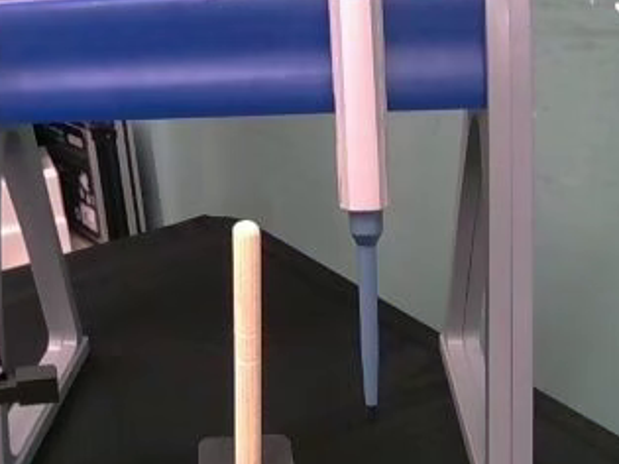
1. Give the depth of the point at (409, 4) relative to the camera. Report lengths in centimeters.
38.2
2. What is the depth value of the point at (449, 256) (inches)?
38.4
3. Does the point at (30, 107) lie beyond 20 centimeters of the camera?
yes
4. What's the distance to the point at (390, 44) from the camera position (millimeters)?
384
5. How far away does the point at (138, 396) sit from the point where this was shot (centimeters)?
52.1
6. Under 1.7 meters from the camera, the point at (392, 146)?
yes
